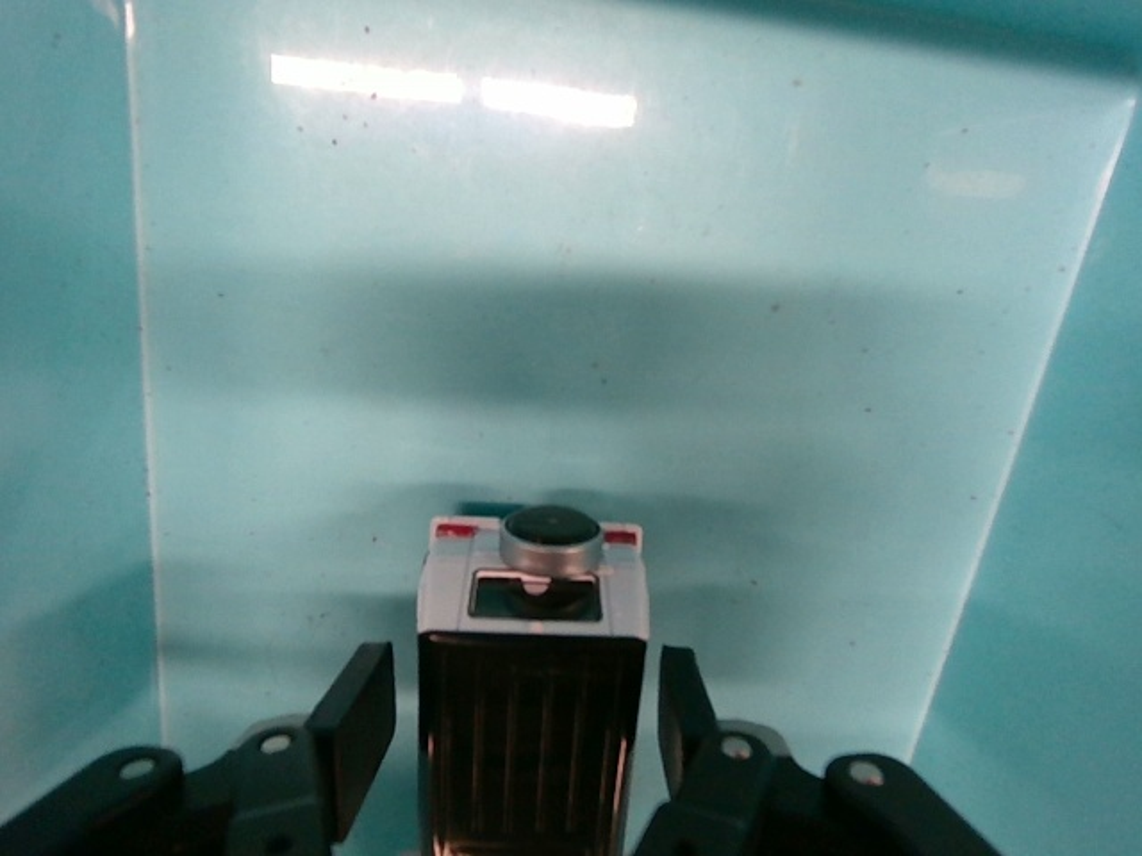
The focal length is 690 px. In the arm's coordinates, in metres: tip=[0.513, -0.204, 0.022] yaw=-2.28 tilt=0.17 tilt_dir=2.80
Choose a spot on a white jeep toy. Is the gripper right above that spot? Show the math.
White jeep toy: at (532, 660)
Going straight down, the gripper lands at: (529, 682)
Gap right in the image: about 0.001 m
Gap up in the image: about 0.026 m
Image right, in the arm's axes = (cos(yaw), sin(yaw)) = (cos(-2.28), sin(-2.28)) = (-0.651, -0.759)
Image up, in the arm's axes = (-sin(yaw), cos(yaw)) = (0.759, -0.651)
Move = gap right * image right + gap up * image up = 0.001 * (-0.651, -0.759) + 0.026 * (0.759, -0.651) = (0.019, -0.018) m
New position = tip + move = (0.513, -0.204) + (0.019, -0.018) = (0.532, -0.222) m
Length of the move = sqrt(0.019^2 + (-0.018)^2) = 0.026 m
Lined up (within 0.02 m)? 0.026 >= 0.02, so no
